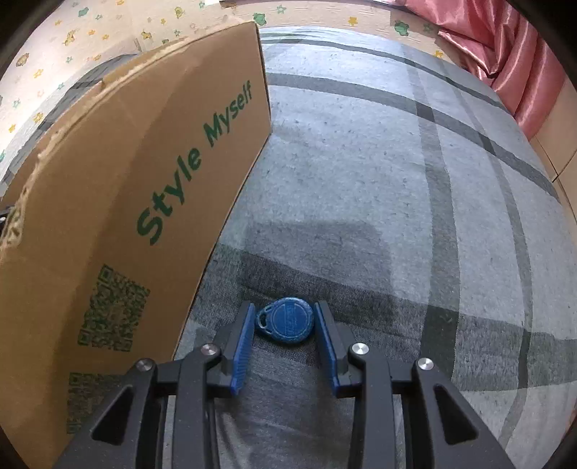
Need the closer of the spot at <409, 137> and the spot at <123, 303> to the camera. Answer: the spot at <123, 303>
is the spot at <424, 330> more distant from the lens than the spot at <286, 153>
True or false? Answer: false
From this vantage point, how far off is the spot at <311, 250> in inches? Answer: roughly 5.5 in
